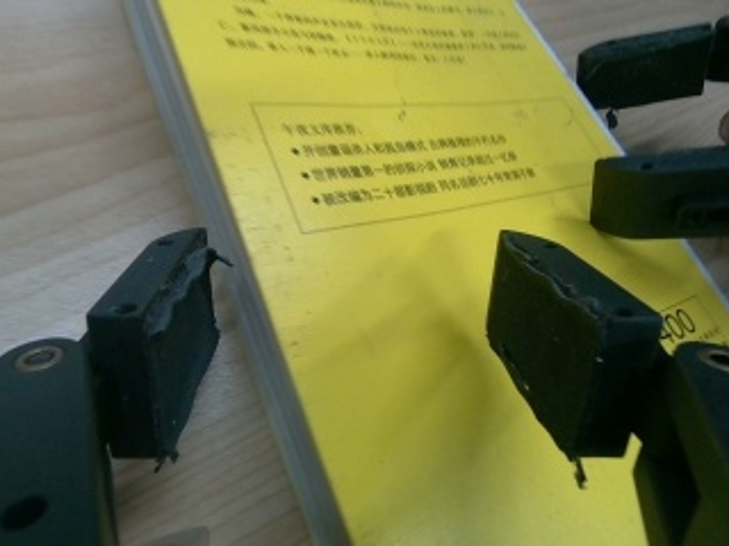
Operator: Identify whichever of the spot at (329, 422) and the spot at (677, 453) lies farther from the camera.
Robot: spot at (329, 422)
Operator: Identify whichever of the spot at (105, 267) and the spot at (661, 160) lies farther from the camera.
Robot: spot at (661, 160)
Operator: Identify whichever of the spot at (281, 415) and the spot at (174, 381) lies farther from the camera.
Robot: spot at (281, 415)
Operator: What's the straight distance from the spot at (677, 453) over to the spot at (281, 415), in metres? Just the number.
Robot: 0.066
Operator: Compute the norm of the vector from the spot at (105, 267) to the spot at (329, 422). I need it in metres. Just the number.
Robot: 0.061
